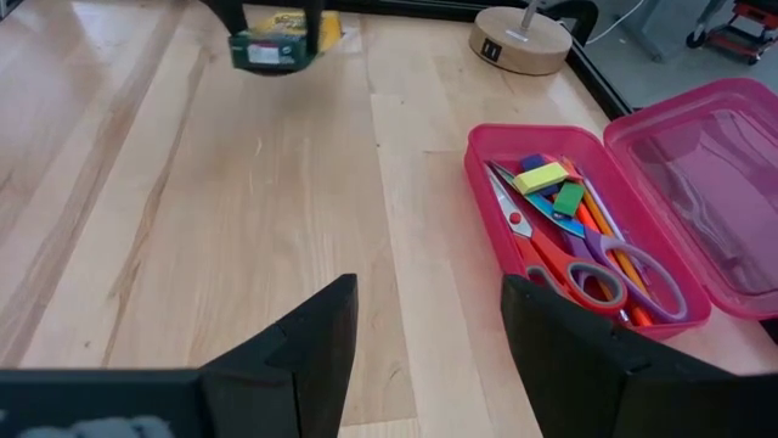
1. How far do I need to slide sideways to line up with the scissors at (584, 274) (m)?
right 0.142 meters
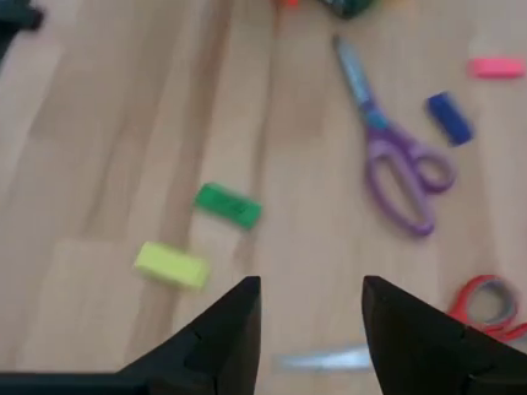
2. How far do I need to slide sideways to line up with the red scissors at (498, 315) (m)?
right 0.153 meters
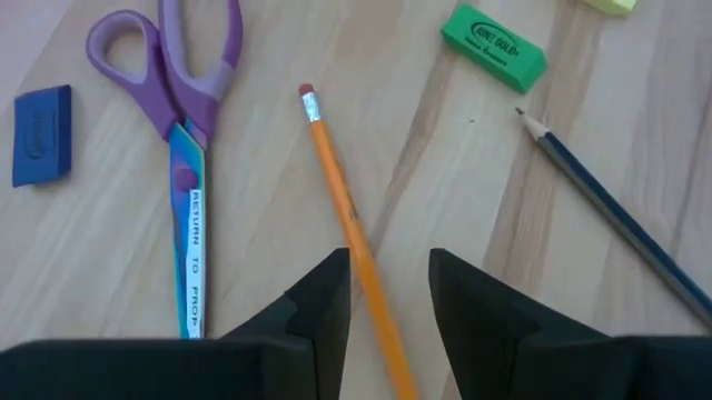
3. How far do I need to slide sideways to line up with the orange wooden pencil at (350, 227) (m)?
left 0.014 meters
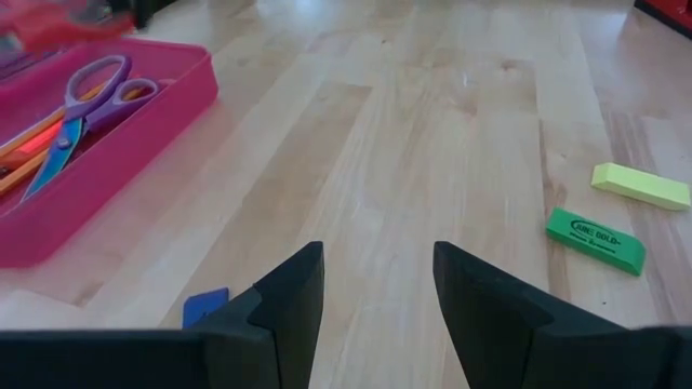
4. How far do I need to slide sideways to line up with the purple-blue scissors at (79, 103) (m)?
left 0.236 meters
